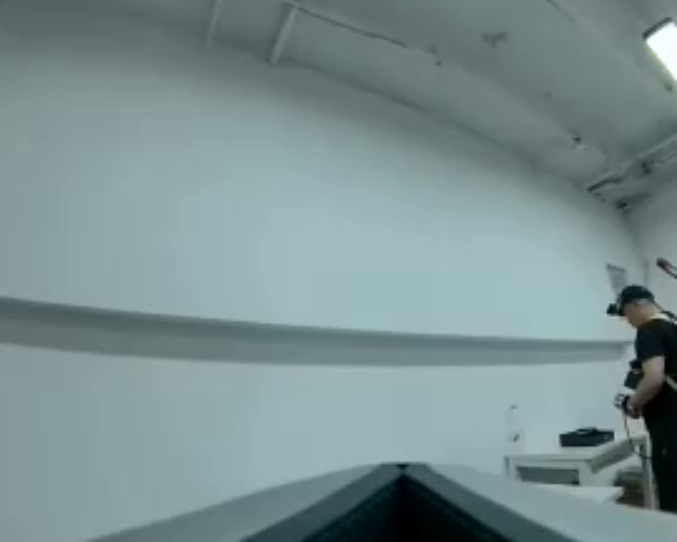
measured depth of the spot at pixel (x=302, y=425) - 156.2 centimetres
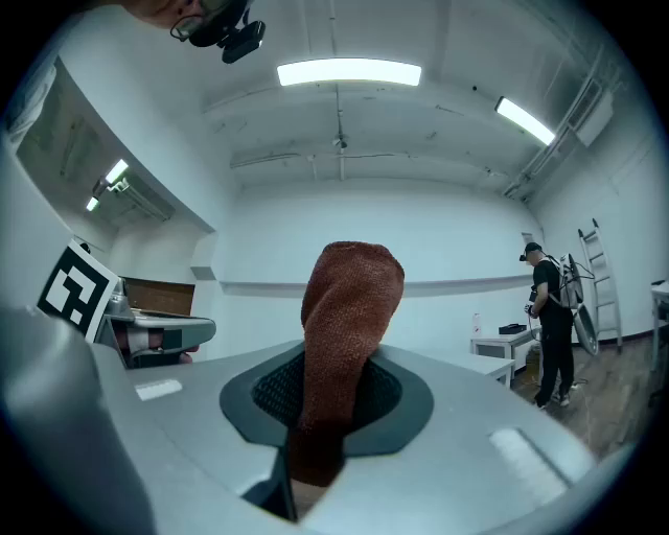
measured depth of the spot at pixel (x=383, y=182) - 204.0 centimetres
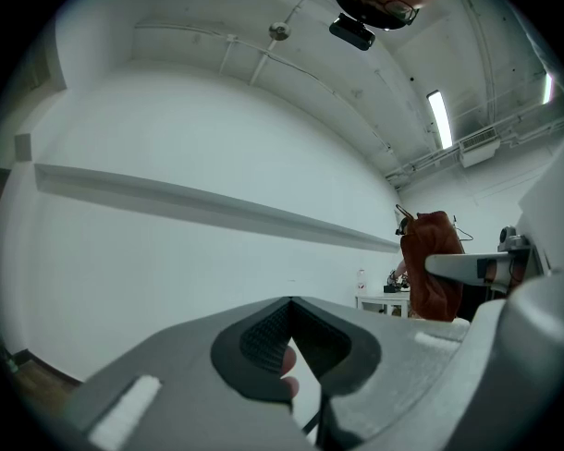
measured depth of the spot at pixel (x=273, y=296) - 87.3 centimetres
